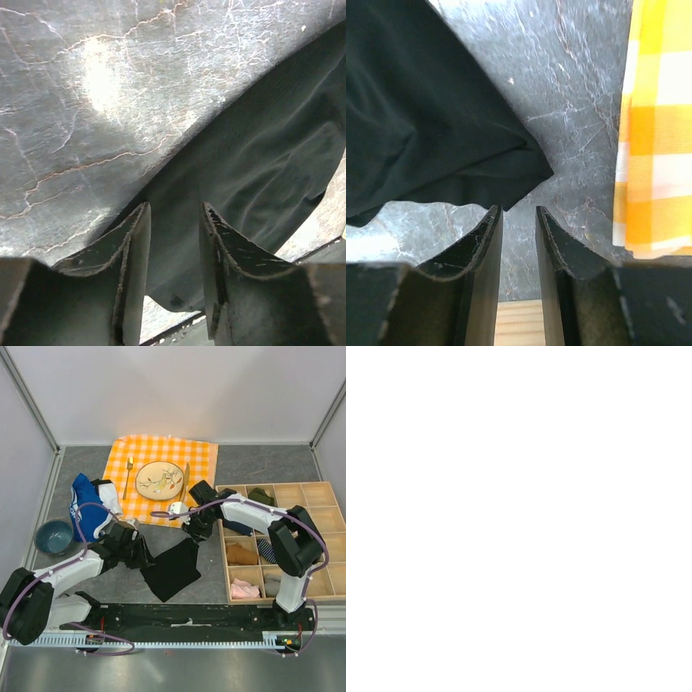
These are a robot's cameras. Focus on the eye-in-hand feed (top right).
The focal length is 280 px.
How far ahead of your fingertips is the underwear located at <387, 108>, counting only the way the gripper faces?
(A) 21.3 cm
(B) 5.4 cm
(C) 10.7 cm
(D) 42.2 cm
(B) 5.4 cm
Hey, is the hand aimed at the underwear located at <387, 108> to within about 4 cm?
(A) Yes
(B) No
(B) No
